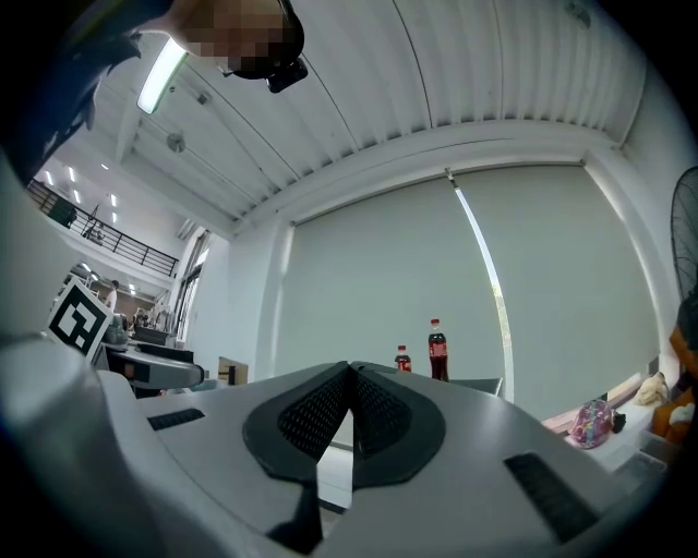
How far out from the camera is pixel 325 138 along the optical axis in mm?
1247

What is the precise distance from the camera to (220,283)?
6.297ft

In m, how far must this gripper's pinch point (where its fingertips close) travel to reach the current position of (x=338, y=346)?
1.112

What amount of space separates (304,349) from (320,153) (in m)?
1.835

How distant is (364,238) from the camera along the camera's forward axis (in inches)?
53.45

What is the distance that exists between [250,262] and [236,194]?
959 millimetres

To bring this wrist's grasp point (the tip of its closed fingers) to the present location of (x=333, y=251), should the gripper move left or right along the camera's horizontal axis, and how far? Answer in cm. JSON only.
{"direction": "left", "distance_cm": 15.2}

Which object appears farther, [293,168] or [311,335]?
[293,168]

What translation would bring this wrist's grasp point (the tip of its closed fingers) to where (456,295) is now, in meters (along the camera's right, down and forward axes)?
(0.659, 0.039, 0.810)

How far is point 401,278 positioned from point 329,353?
74.7cm

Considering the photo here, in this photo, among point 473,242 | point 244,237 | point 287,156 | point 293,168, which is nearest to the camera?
point 473,242

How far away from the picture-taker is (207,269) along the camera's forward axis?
2.395 m

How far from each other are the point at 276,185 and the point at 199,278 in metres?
2.487

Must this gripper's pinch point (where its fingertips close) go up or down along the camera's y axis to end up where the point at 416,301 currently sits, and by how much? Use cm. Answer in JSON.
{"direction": "down", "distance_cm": 7.8}

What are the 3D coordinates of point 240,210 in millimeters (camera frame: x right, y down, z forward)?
(-1587, -1012, 2005)

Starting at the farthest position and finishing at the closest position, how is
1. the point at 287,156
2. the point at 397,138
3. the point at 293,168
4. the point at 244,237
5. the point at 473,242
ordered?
the point at 244,237 > the point at 293,168 > the point at 287,156 > the point at 397,138 > the point at 473,242

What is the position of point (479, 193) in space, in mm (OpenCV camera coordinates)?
(1040, -712, 1041)

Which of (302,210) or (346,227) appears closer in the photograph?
(346,227)

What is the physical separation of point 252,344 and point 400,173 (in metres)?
2.006

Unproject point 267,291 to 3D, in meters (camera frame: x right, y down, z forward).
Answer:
(-0.774, 0.097, 1.436)

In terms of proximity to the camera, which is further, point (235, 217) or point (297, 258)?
point (235, 217)

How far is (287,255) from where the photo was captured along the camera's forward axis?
1.728 m

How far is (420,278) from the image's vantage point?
1.051 meters

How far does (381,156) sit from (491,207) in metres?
1.031

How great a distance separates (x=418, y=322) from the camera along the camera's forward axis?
968 mm

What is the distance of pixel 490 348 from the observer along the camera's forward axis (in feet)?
2.408

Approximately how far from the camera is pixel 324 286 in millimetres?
1368
